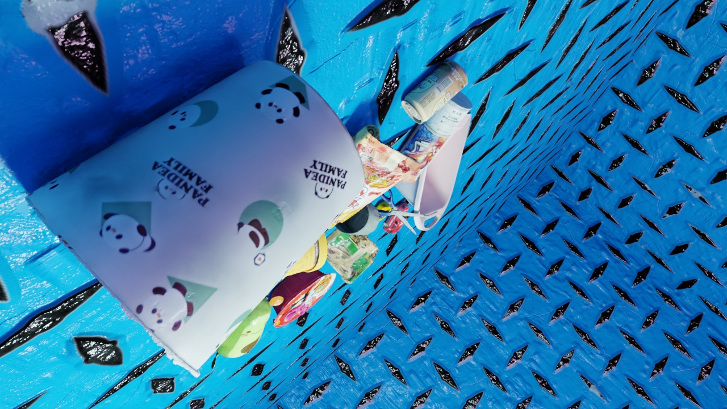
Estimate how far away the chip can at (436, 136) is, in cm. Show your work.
Edge pixels: (463, 94), (411, 158)
True span across the line of sight ≈ 17.3 cm
Span in the image = √((463 − 411)² + (158 − 94)²) = 82 px
Focal length ≈ 520 px
Depth = focal length × true span ÷ span in the image = 520 × 17.3 ÷ 82 = 109.7 cm
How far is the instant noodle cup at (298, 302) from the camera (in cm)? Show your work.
Edge pixels: (275, 327), (333, 272)
True span across the line of sight ≈ 19.5 cm
Span in the image = √((333 − 275)² + (327 − 272)²) = 80 px
Depth = focal length × true span ÷ span in the image = 520 × 19.5 ÷ 80 = 126.8 cm
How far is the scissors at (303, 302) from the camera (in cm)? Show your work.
Edge pixels: (283, 321), (319, 287)
True span across the line of sight ≈ 11.9 cm
Span in the image = √((319 − 283)² + (321 − 287)²) = 50 px
Depth = focal length × true span ÷ span in the image = 520 × 11.9 ÷ 50 = 123.8 cm
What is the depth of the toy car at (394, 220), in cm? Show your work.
Edge pixels: (408, 203), (386, 232)
True span across the line of sight ≈ 10.4 cm
Span in the image = √((408 − 386)² + (232 − 203)²) = 36 px
Depth = focal length × true span ÷ span in the image = 520 × 10.4 ÷ 36 = 150.2 cm
